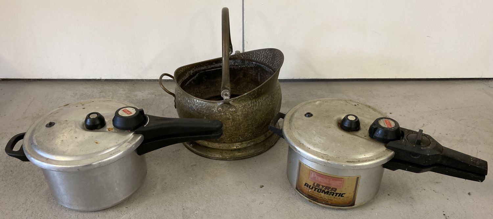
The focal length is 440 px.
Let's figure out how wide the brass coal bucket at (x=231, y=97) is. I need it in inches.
10.7 in
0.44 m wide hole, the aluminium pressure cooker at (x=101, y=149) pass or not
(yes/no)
yes
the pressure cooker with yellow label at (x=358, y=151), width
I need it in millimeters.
195 mm
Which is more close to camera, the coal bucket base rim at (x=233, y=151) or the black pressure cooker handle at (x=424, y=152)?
the black pressure cooker handle
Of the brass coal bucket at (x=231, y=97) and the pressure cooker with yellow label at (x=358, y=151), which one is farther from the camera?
the brass coal bucket
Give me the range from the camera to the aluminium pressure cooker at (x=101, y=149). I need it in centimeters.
79.9 cm
